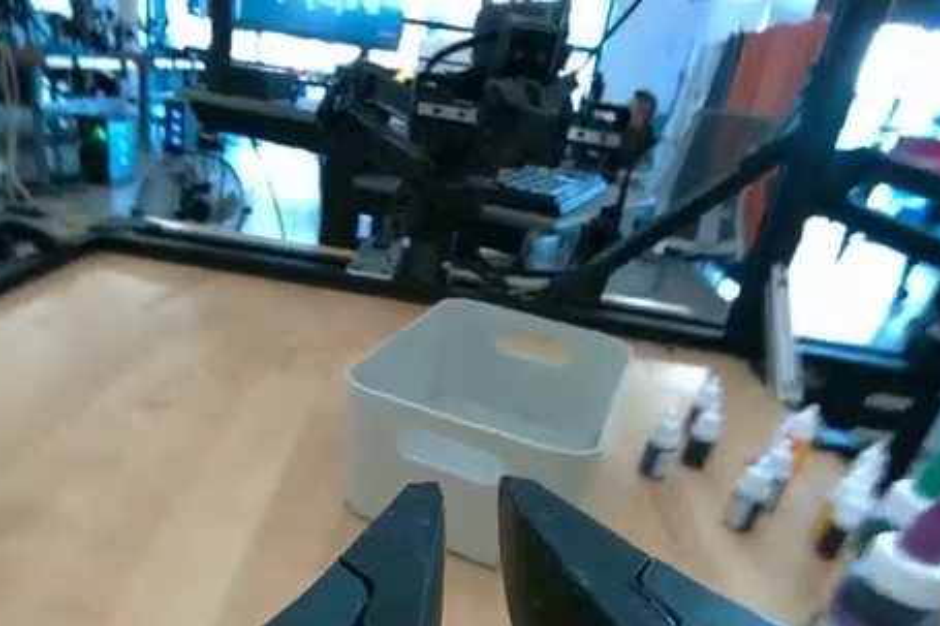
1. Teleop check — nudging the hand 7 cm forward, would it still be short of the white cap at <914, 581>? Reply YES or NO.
YES
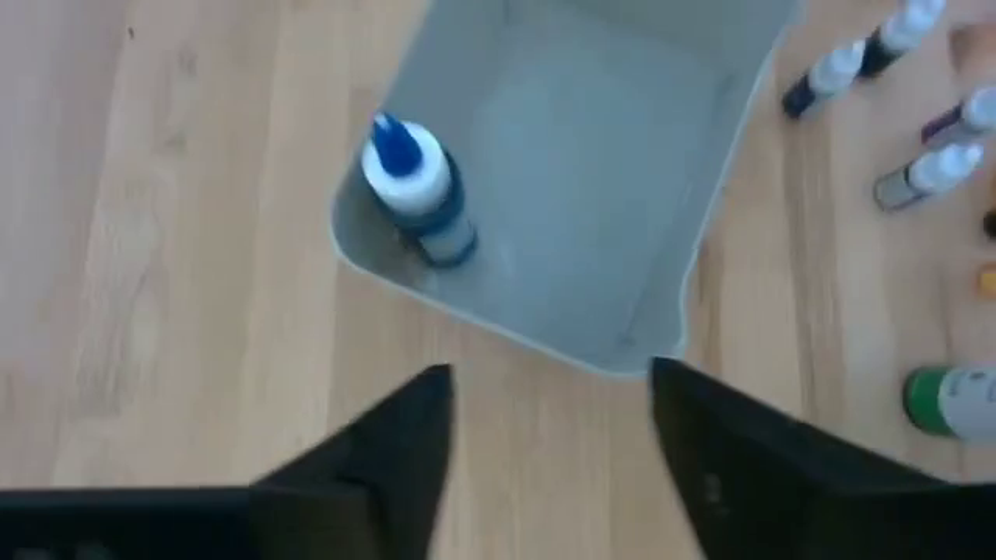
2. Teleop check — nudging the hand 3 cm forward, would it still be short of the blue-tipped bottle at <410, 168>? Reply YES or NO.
YES
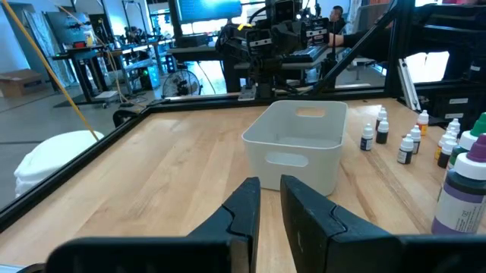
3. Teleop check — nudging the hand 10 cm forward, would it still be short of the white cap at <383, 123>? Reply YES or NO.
YES
